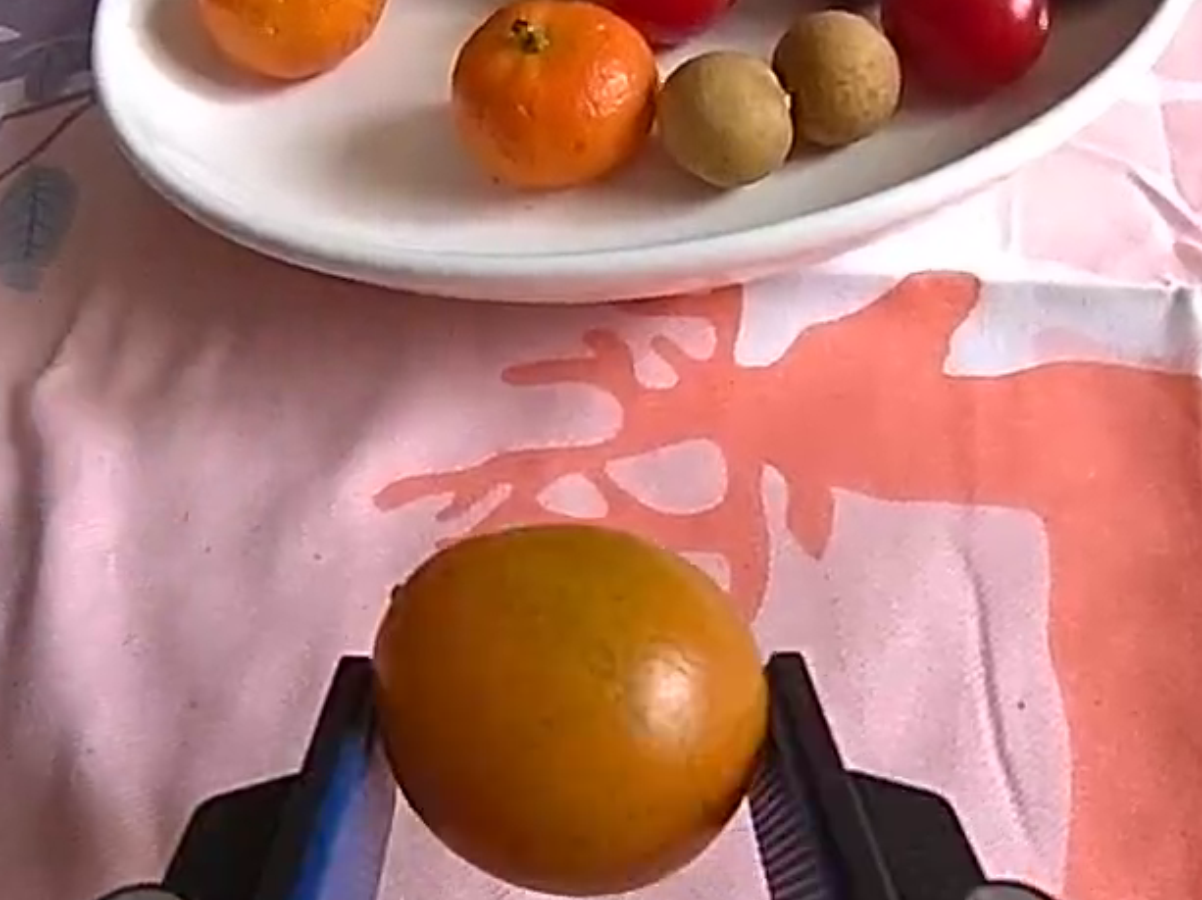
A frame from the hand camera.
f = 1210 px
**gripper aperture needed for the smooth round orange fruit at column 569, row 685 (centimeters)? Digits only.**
3.6

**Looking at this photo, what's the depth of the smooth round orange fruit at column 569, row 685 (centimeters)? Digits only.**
10.2

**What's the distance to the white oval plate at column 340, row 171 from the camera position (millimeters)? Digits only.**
245

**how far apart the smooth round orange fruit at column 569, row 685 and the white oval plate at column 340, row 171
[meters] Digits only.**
0.166

